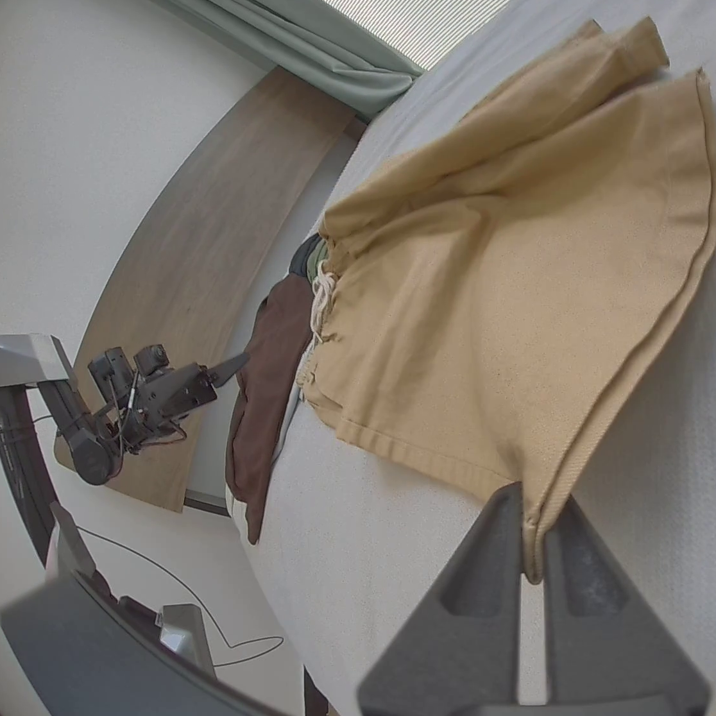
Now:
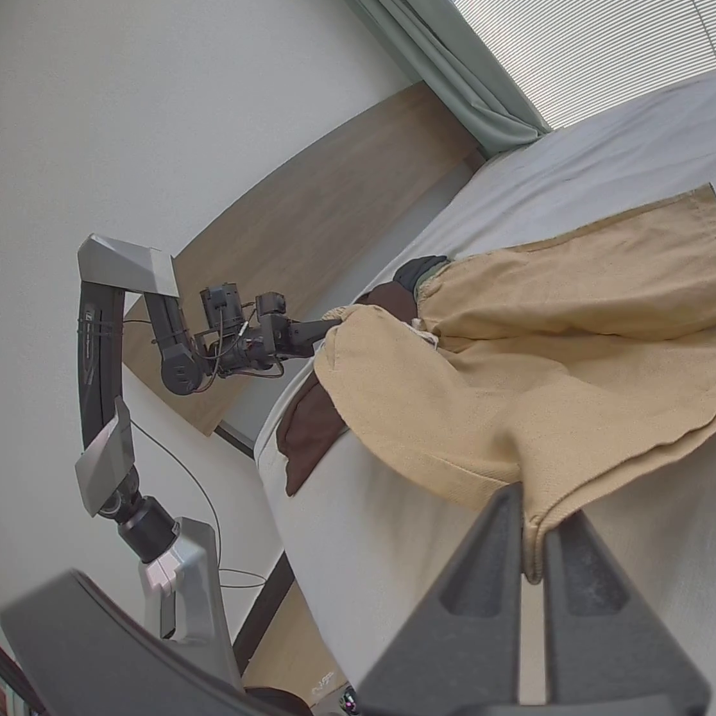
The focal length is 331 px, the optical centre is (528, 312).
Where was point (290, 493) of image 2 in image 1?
[254, 541]
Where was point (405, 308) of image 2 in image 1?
[304, 297]
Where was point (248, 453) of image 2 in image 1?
[223, 512]
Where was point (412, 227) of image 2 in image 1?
[307, 217]
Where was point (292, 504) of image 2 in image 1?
[259, 552]
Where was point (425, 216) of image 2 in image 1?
[319, 202]
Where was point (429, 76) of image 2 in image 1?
[284, 58]
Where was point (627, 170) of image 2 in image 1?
[497, 61]
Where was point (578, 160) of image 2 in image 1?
[450, 79]
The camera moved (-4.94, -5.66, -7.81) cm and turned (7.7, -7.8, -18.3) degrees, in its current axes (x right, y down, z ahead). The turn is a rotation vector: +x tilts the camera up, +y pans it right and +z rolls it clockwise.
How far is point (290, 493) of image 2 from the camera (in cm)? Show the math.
In image 1: (254, 541)
Lens distortion: too large to triangulate
Depth ≈ 42.6 cm
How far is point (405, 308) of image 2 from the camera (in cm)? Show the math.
In image 1: (304, 297)
Lens distortion: too large to triangulate
Depth ≈ 59.7 cm
